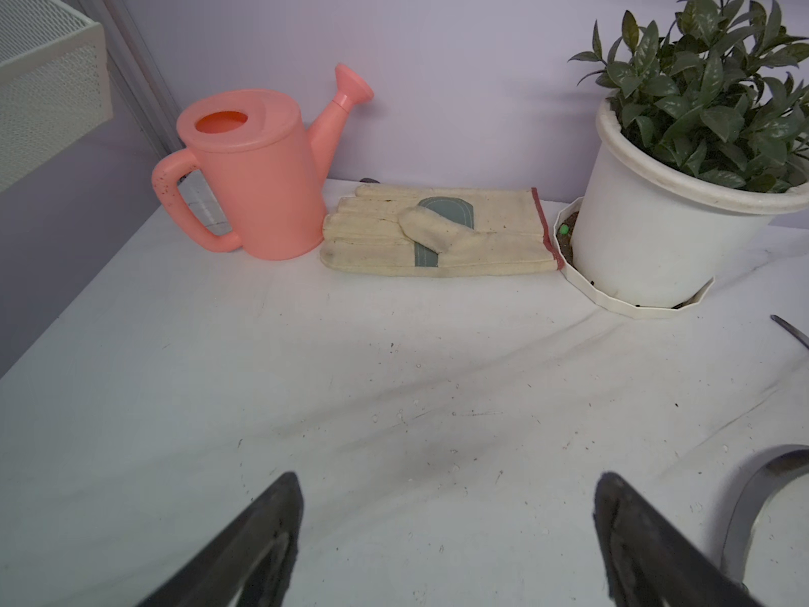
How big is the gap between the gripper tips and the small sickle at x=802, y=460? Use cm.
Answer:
Approx. 31.7 cm
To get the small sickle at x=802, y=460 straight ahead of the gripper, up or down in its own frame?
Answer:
Down
